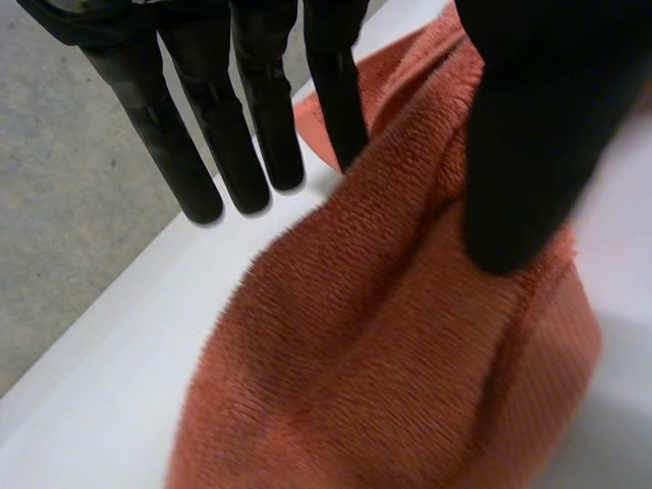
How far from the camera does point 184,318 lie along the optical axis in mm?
275

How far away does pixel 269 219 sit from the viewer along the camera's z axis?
11.89 inches

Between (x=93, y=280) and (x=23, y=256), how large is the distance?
3.03 inches

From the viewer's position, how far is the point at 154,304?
13.37 inches

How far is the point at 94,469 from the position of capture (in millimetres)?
214

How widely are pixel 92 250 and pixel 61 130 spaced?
144 millimetres

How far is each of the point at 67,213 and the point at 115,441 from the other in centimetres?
35.6

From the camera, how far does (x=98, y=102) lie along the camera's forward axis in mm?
478

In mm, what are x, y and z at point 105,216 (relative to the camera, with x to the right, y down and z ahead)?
(-278, -40, 499)

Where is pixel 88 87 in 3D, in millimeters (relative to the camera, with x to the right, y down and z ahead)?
(-284, -191, 470)

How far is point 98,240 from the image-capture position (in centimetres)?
49.8

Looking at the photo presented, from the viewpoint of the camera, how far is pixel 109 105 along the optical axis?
0.48m

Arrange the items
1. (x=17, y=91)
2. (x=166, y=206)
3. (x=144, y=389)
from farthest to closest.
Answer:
(x=166, y=206)
(x=17, y=91)
(x=144, y=389)

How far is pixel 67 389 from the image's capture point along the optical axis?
0.33 m

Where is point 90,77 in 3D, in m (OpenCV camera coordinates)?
(-0.281, -0.202, 0.470)

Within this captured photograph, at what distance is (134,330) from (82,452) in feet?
0.34

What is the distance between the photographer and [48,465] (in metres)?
0.25

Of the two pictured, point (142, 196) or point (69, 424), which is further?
point (142, 196)

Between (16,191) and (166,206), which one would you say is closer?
(16,191)

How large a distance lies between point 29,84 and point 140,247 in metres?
0.22

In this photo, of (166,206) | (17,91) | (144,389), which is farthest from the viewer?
(166,206)

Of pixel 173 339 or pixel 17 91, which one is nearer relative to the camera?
pixel 173 339

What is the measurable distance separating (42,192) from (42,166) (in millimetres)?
29
